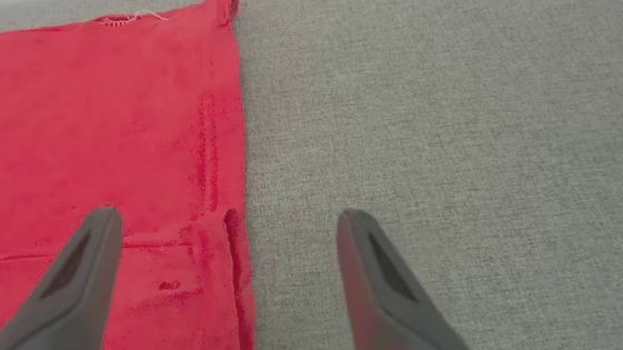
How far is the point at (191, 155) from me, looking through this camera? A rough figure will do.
0.23 metres
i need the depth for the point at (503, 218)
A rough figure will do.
0.22 metres
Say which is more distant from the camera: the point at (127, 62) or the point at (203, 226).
The point at (127, 62)
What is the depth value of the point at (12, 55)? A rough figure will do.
0.28 metres
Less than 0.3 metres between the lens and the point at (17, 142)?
Yep
